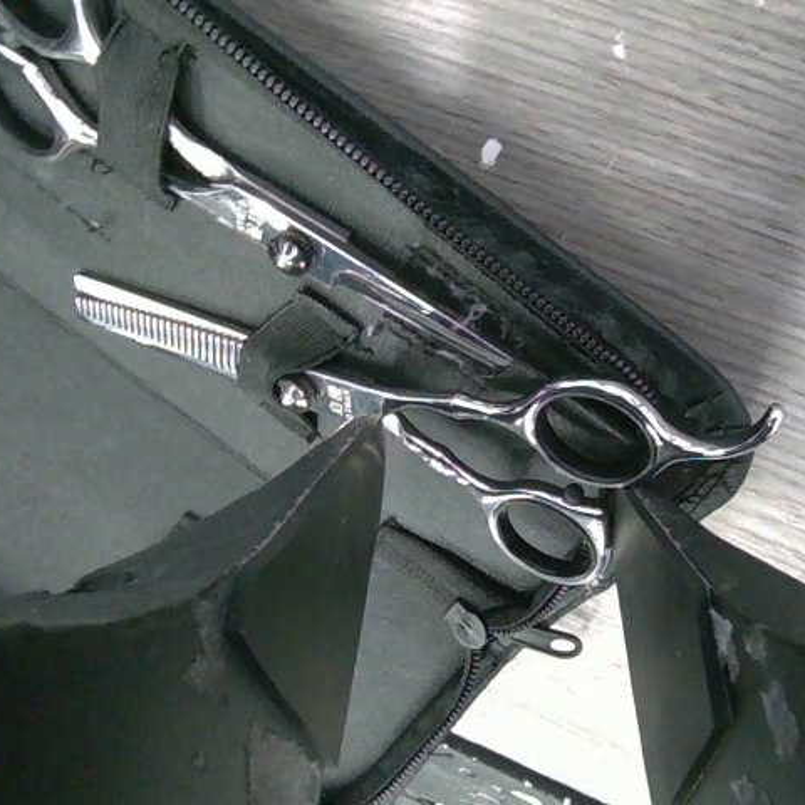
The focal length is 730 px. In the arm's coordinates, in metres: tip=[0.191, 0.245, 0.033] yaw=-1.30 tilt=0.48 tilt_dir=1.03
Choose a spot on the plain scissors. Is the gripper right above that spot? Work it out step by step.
Plain scissors: pixel (314, 252)
Where the gripper would land: (489, 486)
Offset right in the picture ≈ -0.039 m
Offset up in the picture ≈ 0.043 m
Picture right, in the arm's axes = (cos(yaw), sin(yaw)) = (cos(-1.30), sin(-1.30)) = (0.267, -0.964)
Picture up, in the arm's axes = (-sin(yaw), cos(yaw)) = (0.964, 0.267)
Move = offset right × picture right + offset up × picture up = -0.039 × (0.267, -0.964) + 0.043 × (0.964, 0.267) = (0.031, 0.049) m
Goal = tip + move = (0.191, 0.245) + (0.031, 0.049) = (0.222, 0.294) m
Distance to move = √(0.031² + 0.049²) = 0.058 m
Lined up (within 0.02 m)? 0.058 ≥ 0.02, so no
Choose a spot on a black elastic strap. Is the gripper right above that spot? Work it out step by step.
Black elastic strap: pixel (141, 59)
Where the gripper would land: (489, 486)
Offset right in the picture ≈ -0.072 m
Offset up in the picture ≈ 0.077 m
Picture right, in the arm's axes = (cos(yaw), sin(yaw)) = (cos(-1.30), sin(-1.30)) = (0.267, -0.964)
Picture up, in the arm's axes = (-sin(yaw), cos(yaw)) = (0.964, 0.267)
Move = offset right × picture right + offset up × picture up = -0.072 × (0.267, -0.964) + 0.077 × (0.964, 0.267) = (0.055, 0.090) m
Goal = tip + move = (0.191, 0.245) + (0.055, 0.090) = (0.246, 0.335) m
Distance to move = √(0.055² + 0.090²) = 0.105 m
Lined up (within 0.02 m)? 0.105 ≥ 0.02, so no
